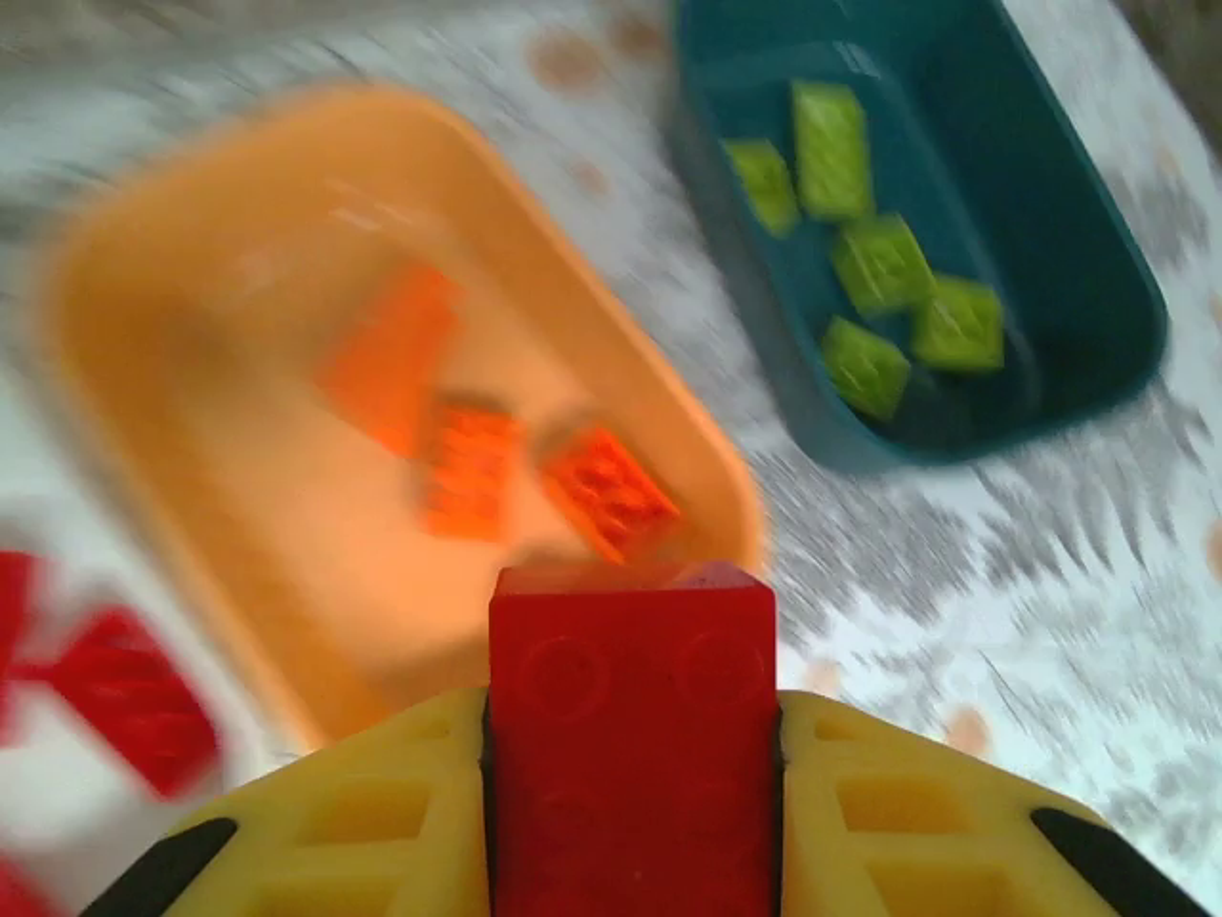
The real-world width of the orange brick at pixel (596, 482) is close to 34 millimetres.
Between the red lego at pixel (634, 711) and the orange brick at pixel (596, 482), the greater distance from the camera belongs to the orange brick.
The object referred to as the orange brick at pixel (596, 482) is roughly 50 millimetres long.
